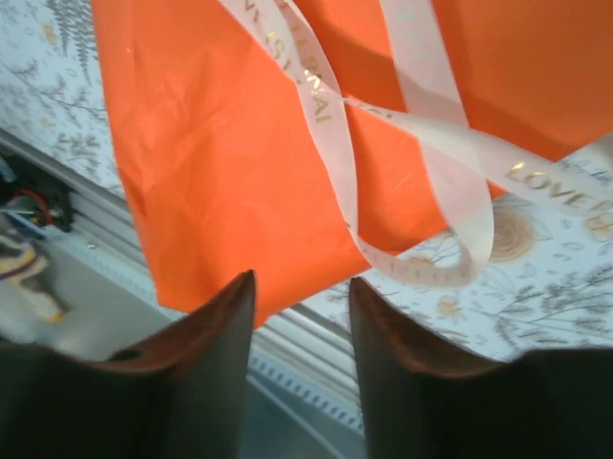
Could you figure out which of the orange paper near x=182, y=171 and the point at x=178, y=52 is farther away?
The orange paper near x=182, y=171.

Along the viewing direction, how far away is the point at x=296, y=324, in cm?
Approximately 37.4 centimeters.

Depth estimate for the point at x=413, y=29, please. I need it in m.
Approximately 0.164 meters.

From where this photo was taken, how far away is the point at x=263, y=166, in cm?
Approximately 23.4 centimeters.

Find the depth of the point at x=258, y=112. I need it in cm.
Approximately 21.5 centimeters.

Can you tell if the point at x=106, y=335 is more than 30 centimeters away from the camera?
Yes.

